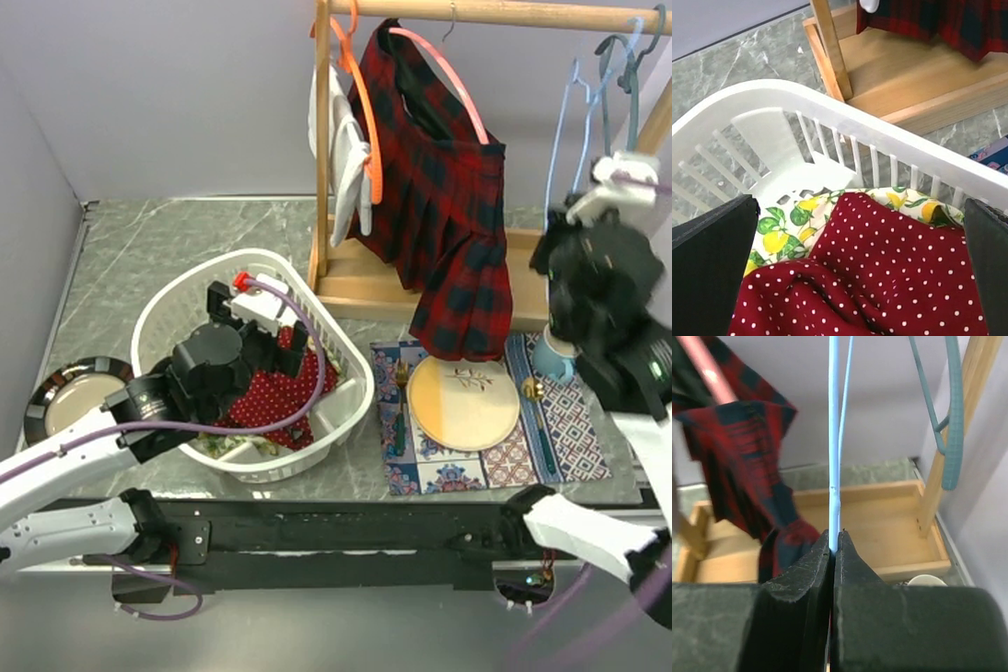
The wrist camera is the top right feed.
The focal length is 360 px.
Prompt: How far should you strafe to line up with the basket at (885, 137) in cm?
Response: It comes to 1.4 cm to the right.

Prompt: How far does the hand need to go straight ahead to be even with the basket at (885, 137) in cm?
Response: 13.3 cm more.

